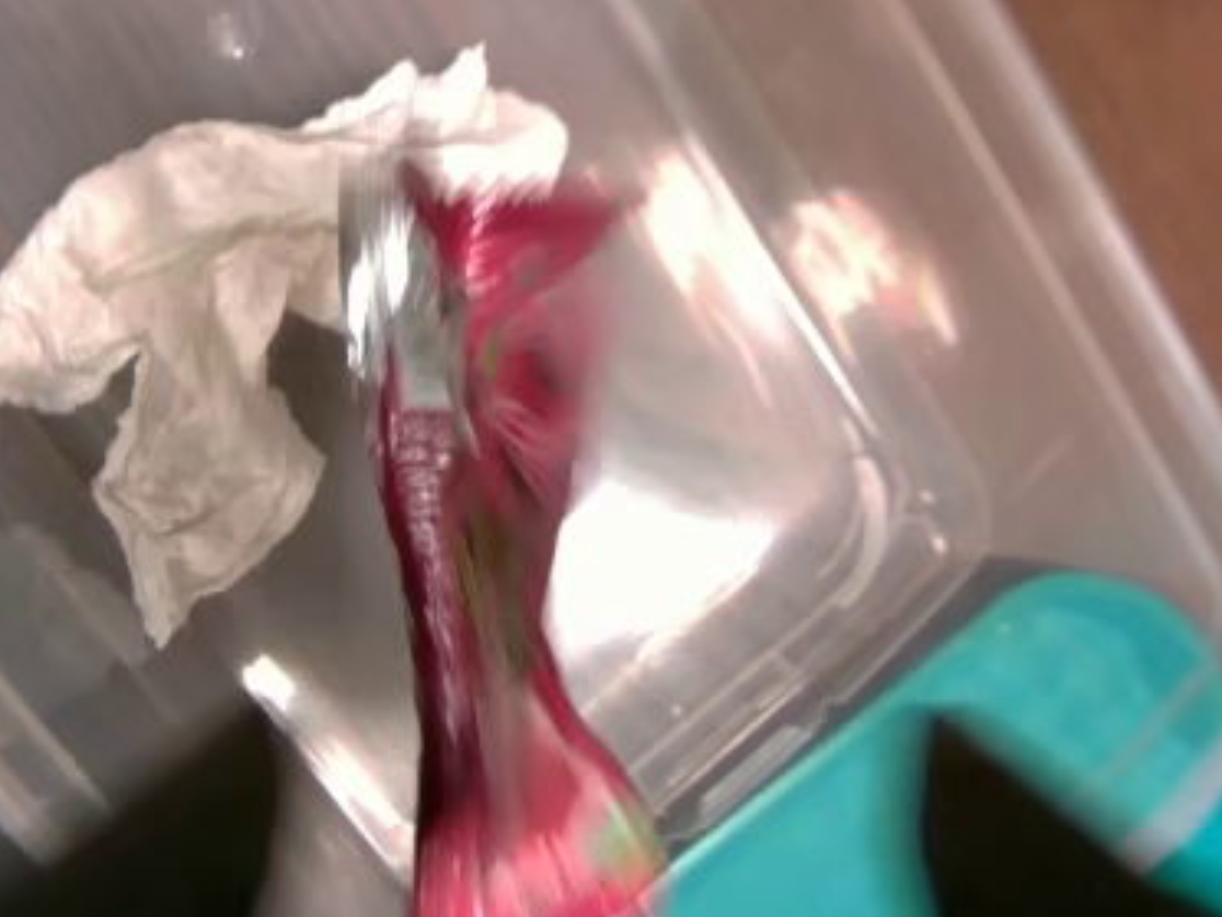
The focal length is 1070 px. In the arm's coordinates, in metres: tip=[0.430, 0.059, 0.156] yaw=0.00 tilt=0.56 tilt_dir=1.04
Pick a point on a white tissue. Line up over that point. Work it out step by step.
White tissue: at (182, 248)
Going straight down, the gripper lands at: (385, 522)
Gap right in the image ≈ -0.045 m
Gap up in the image ≈ 0.059 m
Image right, in the arm's axes = (cos(yaw), sin(yaw)) = (cos(0.00), sin(0.00)) = (1.000, 0.000)
Image up, in the arm's axes = (-sin(yaw), cos(yaw)) = (0.000, 1.000)
Move = gap right * image right + gap up * image up = -0.045 * (1.000, 0.000) + 0.059 * (0.000, 1.000) = (-0.045, 0.059) m
New position = tip + move = (0.430, 0.059) + (-0.045, 0.059) = (0.385, 0.118) m
Length of the move = sqrt((-0.045)^2 + 0.059^2) = 0.074 m
Lined up before the move (within 0.02 m)? 0.074 >= 0.02, so no
